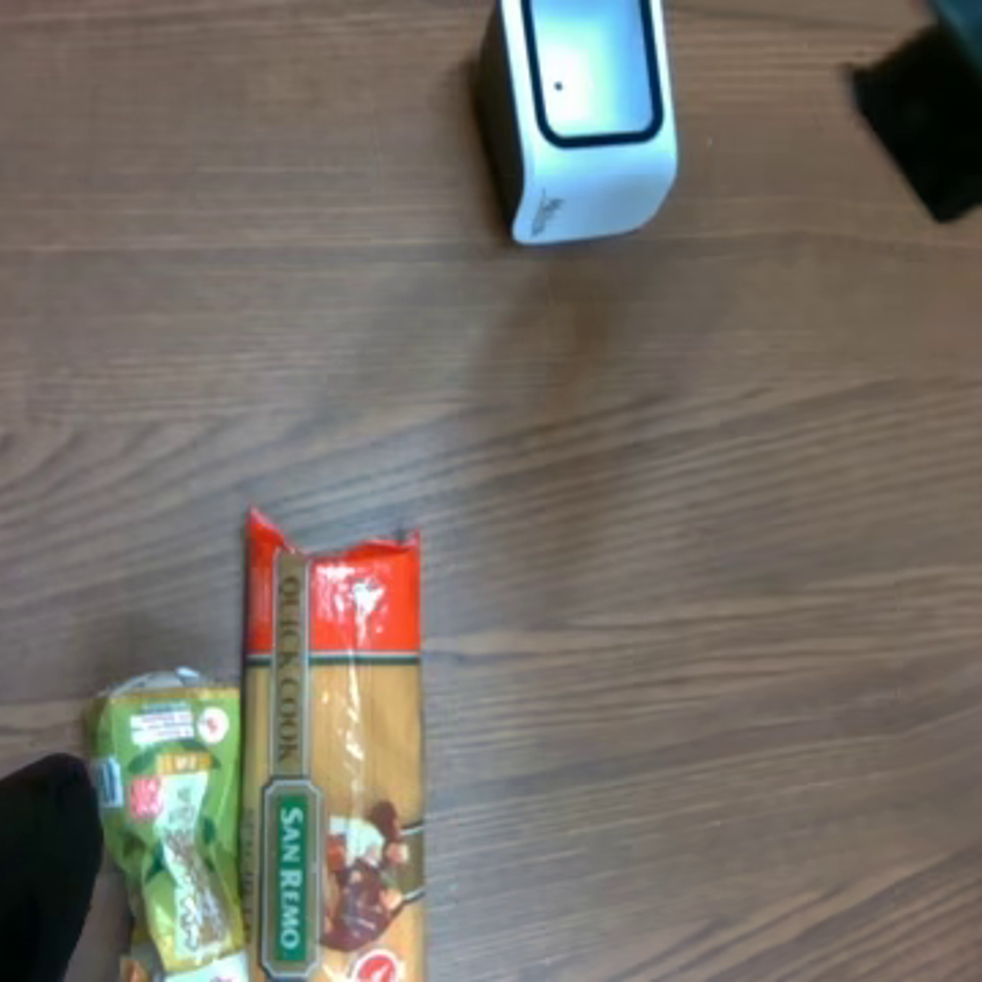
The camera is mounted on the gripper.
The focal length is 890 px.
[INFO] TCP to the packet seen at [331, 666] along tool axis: 24 cm
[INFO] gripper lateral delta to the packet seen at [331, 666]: Left 10 cm
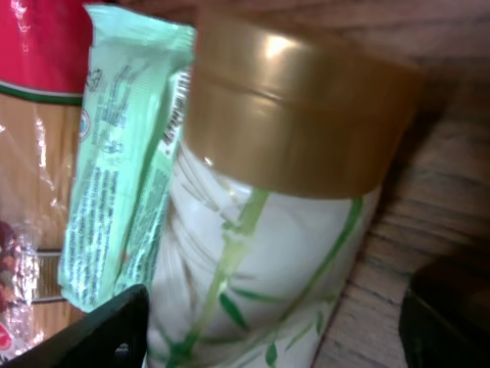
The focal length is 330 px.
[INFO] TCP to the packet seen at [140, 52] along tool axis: 5 cm
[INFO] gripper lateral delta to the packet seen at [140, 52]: Left 5 cm
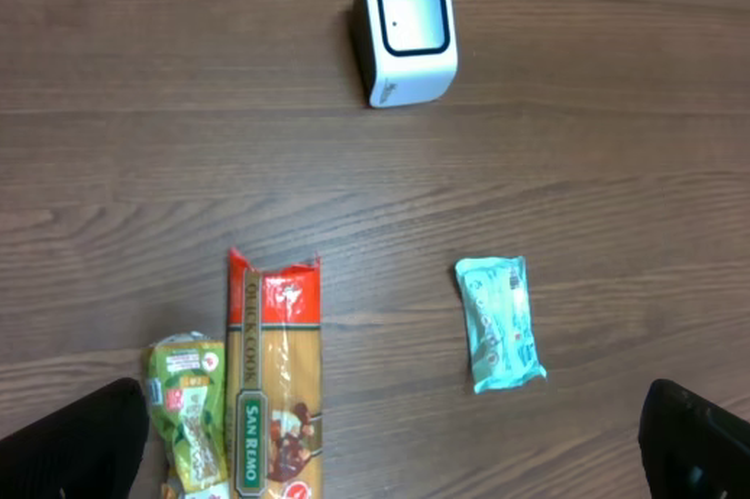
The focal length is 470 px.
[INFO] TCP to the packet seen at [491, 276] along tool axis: 35 cm
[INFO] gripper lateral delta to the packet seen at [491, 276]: Right 11 cm
